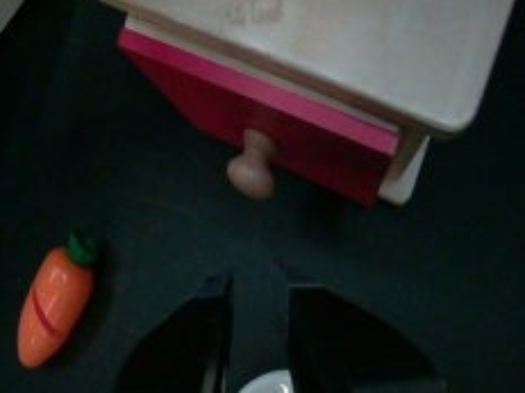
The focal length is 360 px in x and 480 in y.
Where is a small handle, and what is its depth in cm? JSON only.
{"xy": [248, 173], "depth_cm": 17.4}
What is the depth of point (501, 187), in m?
0.199
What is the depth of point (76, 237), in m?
0.258
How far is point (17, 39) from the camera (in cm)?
32.2
